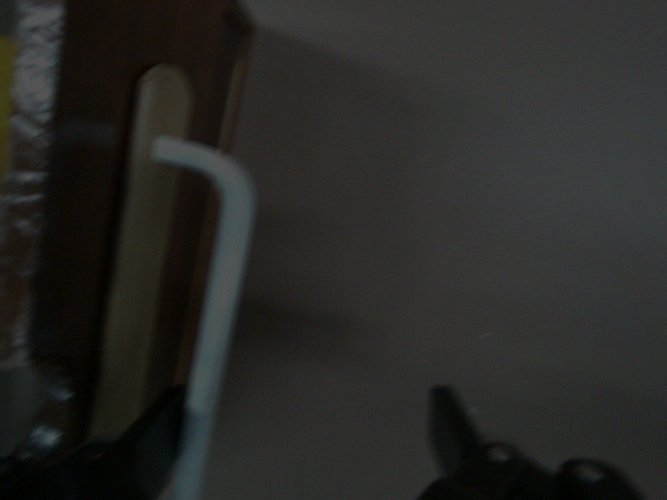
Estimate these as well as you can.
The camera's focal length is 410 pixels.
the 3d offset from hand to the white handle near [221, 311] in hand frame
Left by 2.5 centimeters / up by 4.8 centimeters / back by 3.5 centimeters.
